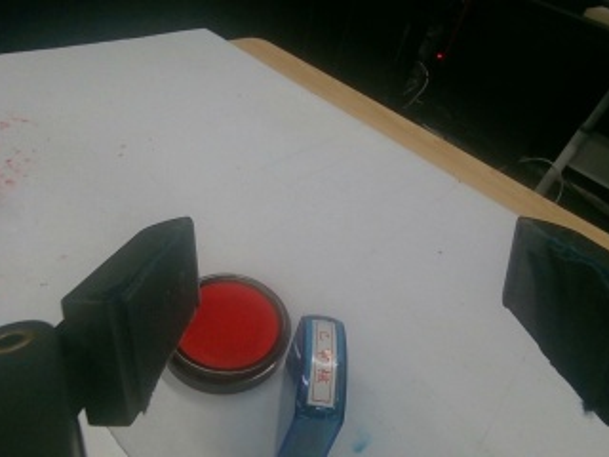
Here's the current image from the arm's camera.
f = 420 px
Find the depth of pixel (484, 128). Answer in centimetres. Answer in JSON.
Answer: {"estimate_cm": 168.9}
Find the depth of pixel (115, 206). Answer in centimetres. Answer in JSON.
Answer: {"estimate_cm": 28.7}
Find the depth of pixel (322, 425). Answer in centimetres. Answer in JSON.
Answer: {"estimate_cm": 15.5}
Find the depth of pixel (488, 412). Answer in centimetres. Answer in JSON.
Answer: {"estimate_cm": 22.4}
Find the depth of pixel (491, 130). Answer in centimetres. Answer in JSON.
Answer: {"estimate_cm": 166.6}
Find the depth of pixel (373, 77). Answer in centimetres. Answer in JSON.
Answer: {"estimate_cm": 149.4}
